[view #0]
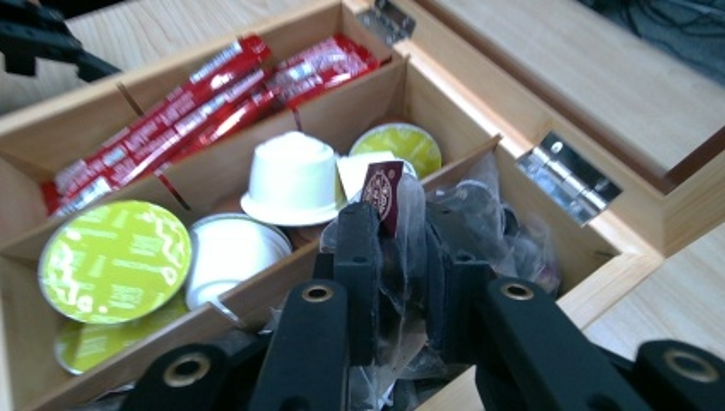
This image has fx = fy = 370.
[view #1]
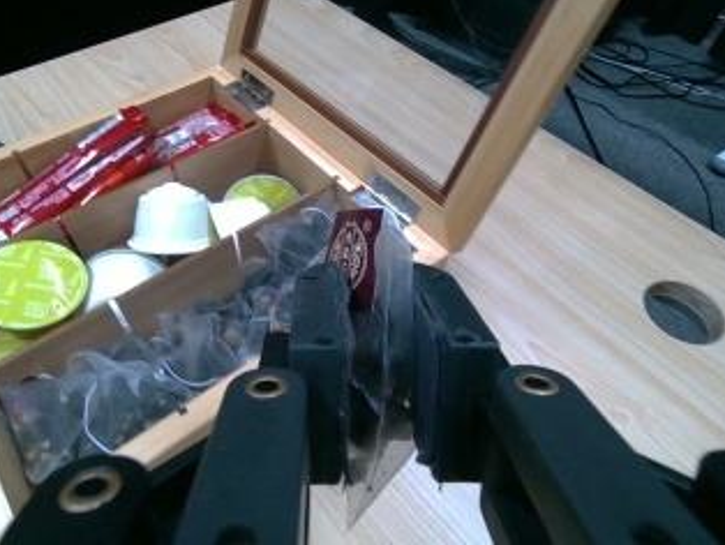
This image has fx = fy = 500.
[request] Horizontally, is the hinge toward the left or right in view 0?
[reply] right
